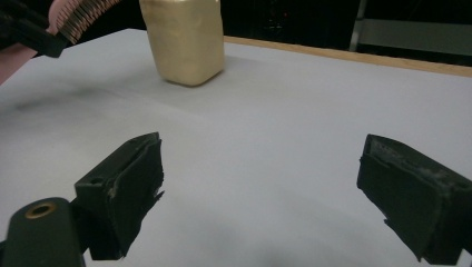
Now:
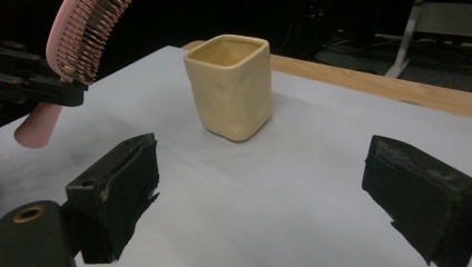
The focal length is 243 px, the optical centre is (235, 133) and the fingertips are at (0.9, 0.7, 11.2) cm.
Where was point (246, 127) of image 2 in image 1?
[199, 69]
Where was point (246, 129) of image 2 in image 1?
[199, 72]
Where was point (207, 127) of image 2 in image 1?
[164, 76]
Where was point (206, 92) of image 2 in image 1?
[161, 32]
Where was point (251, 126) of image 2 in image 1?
[203, 70]
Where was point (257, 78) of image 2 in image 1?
[208, 20]
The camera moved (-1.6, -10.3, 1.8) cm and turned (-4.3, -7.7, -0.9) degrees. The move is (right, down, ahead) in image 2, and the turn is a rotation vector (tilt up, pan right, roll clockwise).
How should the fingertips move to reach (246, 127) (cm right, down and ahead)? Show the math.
In image 1: (199, 69)
Lens distortion: small
Without the rotation = (199, 69) rotated by (4.3, 7.7, 0.9) degrees = (233, 50)
Shift in y = 50 - 127 = -77 px
Pixels from centre = 50 - 133 = -83 px
Depth = (focal length × move down - pixels from centre × move ahead) / shift = (243 × (-10.3) - (-83) × 1.8) / (-77) = (-2502.9 - (-149.4)) / (-77) = -2353.5 / (-77) = 30.6 cm
Right of the camera = (x - centre x) × depth / focal length = (246 - 235) × 30.6 / 243 = 1.4 cm
Down from the camera = (y - centre y) × depth / focal length = (127 - 133) × 30.6 / 243 = -0.8 cm
Offset = (right, down, depth) - fingertips = (1.4, -0.8, 30.6) - (0.9, 0.7, 11.2) = (0.5, -1.5, 19.4) cm
Would closing now pinch that exact spot? no
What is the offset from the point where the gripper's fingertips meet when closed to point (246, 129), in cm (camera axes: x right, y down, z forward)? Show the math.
In image 1: (199, 72)
Lens distortion: small
Without the rotation = (199, 72) rotated by (4.3, 7.7, 0.9) degrees = (233, 53)
Shift in y = 53 - 129 = -76 px
Pixels from centre = 53 - 133 = -80 px
Depth = (focal length × move down - pixels from centre × move ahead) / shift = (243 × (-10.3) - (-80) × 1.8) / (-76) = (-2502.9 - (-144)) / (-76) = -2358.9 / (-76) = 31.0 cm
Right of the camera = (x - centre x) × depth / focal length = (246 - 235) × 31.0 / 243 = 1.4 cm
Down from the camera = (y - centre y) × depth / focal length = (129 - 133) × 31.0 / 243 = -0.5 cm
Offset = (right, down, depth) - fingertips = (1.4, -0.5, 31.0) - (0.9, 0.7, 11.2) = (0.5, -1.2, 19.8) cm
Would closing now pinch that exact spot? no
